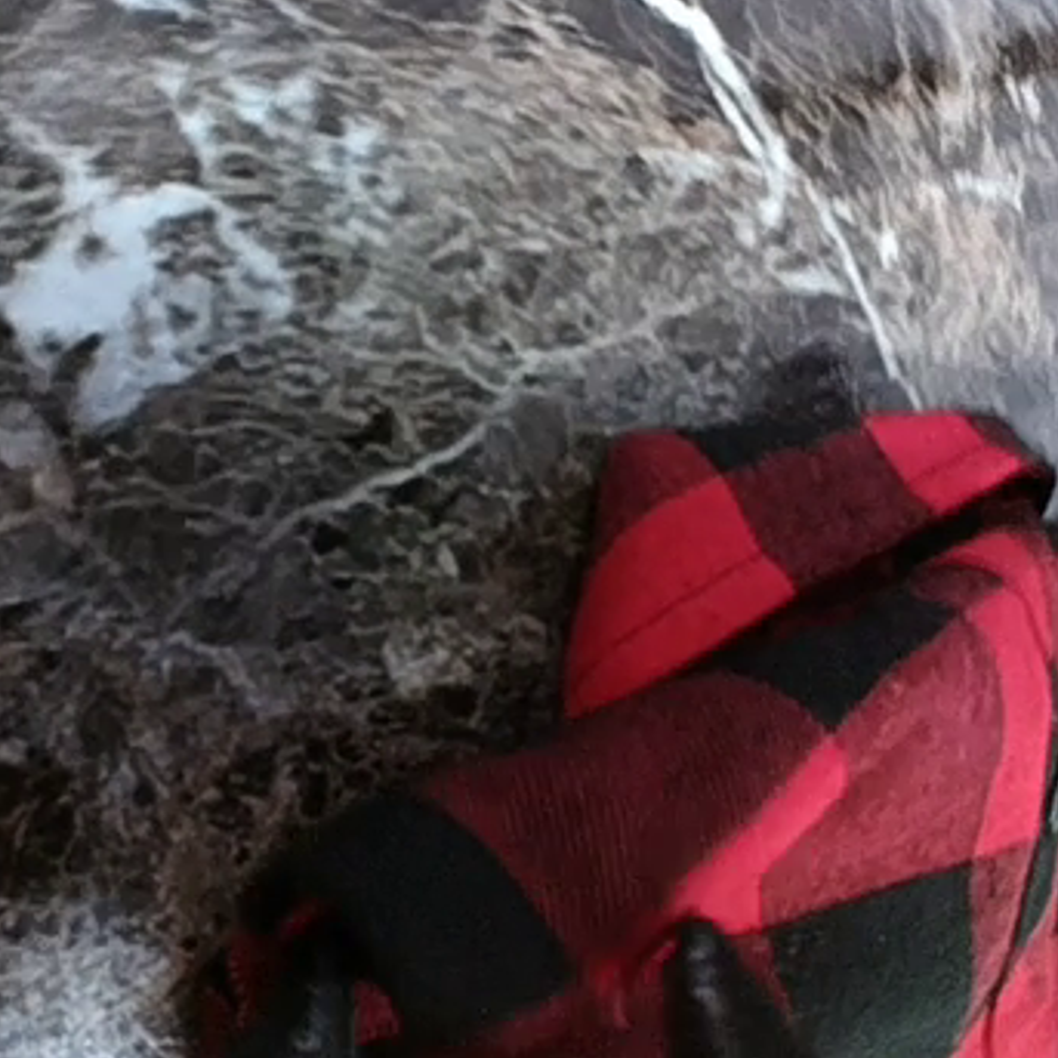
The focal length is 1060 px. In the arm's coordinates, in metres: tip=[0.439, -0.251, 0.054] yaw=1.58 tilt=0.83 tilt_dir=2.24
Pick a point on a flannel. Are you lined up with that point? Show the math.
Flannel: pixel (868, 735)
Spot straight below the gripper: (513, 968)
Error right in the picture ≈ 0.049 m
Error up in the picture ≈ 0.016 m
Picture right, in the arm's axes = (cos(yaw), sin(yaw)) = (cos(1.58), sin(1.58)) = (-0.009, 1.000)
Picture up, in the arm's axes = (-sin(yaw), cos(yaw)) = (-1.000, -0.009)
Move = error right * picture right + error up * picture up = 0.049 * (-0.009, 1.000) + 0.016 * (-1.000, -0.009) = (-0.016, 0.049) m
Target = tip + move = (0.439, -0.251) + (-0.016, 0.049) = (0.423, -0.202) m
Length of the move = sqrt((-0.016)^2 + 0.049^2) = 0.052 m
Lined up (within 0.02 m)? 0.052 >= 0.02, so no
